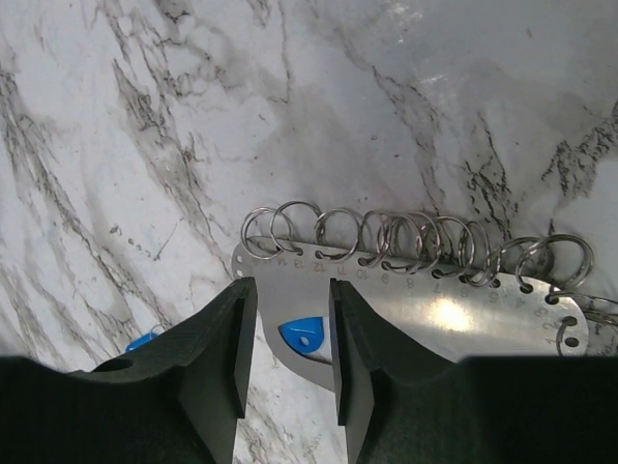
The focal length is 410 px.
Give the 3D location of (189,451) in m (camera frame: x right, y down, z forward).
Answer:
(-0.022, 0.040, 0.073)

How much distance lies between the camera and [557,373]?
3.3 centimetres

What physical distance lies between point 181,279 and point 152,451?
0.188 m

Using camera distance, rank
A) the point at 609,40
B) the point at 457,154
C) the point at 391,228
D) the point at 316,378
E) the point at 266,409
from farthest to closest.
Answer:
the point at 266,409
the point at 316,378
the point at 391,228
the point at 457,154
the point at 609,40

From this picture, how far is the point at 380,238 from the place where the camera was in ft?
0.551

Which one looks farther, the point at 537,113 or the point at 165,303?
the point at 165,303

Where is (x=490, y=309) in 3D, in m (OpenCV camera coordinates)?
(0.067, 0.029, 0.149)

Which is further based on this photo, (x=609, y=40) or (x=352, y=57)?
(x=352, y=57)

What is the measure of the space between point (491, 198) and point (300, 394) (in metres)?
0.143

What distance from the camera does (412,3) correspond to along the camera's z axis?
0.138 m

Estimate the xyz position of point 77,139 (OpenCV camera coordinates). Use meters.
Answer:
(-0.145, -0.058, 0.253)

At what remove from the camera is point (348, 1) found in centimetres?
14.8

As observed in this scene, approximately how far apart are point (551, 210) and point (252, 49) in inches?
5.21

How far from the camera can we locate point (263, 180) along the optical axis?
190 mm

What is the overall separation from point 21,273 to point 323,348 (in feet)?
0.979

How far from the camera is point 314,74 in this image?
0.163 metres

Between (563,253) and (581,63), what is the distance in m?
0.060

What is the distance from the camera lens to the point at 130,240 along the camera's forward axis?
0.255 metres

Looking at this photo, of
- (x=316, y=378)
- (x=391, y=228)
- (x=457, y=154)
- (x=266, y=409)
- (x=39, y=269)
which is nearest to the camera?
(x=457, y=154)

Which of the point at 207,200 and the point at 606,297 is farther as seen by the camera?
the point at 207,200

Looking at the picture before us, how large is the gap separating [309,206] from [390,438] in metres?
0.131

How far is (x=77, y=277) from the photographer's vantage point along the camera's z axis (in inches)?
11.87

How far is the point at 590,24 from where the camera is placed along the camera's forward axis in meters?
0.116
